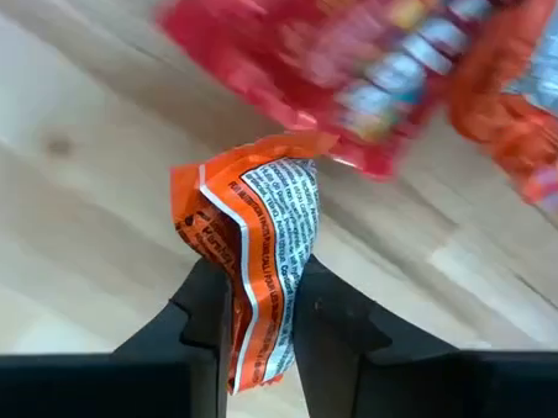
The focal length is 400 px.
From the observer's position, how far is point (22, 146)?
0.105 metres

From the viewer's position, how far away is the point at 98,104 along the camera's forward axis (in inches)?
4.07

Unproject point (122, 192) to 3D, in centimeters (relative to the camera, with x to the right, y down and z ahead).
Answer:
(-4.6, -0.5, 11.4)

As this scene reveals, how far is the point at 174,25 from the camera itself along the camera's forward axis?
0.241ft

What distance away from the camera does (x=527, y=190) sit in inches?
4.32

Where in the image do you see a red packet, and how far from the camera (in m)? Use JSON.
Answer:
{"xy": [358, 61], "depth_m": 0.084}

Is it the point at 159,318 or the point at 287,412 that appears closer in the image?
the point at 159,318

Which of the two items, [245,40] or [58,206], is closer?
[245,40]

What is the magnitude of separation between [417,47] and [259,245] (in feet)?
0.172

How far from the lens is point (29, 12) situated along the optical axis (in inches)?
3.66

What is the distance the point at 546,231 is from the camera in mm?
132

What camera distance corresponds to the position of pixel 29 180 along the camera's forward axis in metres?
0.110

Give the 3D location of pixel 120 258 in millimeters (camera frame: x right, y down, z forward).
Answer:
(-50, 16, 122)

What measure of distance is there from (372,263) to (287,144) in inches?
2.29

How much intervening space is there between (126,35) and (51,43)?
2.0 centimetres

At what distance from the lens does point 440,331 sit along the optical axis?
0.144m

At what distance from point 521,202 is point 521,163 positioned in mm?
26
